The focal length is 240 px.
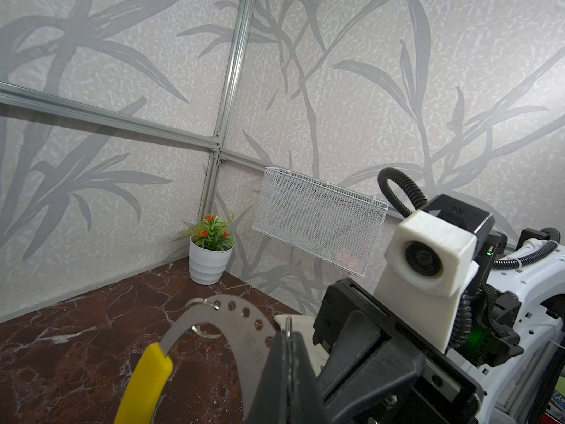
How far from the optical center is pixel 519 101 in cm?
53.1

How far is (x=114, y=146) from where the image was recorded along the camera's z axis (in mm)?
573

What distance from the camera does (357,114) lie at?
676 millimetres

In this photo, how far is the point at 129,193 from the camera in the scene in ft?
2.116

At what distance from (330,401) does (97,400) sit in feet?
1.467

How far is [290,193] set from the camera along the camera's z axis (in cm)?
72.8

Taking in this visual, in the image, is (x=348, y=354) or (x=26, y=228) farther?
(x=26, y=228)

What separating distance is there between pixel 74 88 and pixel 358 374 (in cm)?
64.2

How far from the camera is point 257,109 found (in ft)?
2.616

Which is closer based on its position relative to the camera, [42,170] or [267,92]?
[42,170]

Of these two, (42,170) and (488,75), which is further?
(488,75)

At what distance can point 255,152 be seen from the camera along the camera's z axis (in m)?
0.816

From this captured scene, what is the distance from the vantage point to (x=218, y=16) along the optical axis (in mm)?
702

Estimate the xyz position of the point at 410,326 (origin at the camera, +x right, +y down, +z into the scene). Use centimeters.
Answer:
(8.5, 7.1, 15.5)

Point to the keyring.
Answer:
(230,312)

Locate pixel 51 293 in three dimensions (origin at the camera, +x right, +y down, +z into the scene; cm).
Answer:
(-51.8, 17.0, 54.7)

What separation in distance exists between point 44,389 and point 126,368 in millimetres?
105

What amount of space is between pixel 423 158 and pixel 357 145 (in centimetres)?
17.5
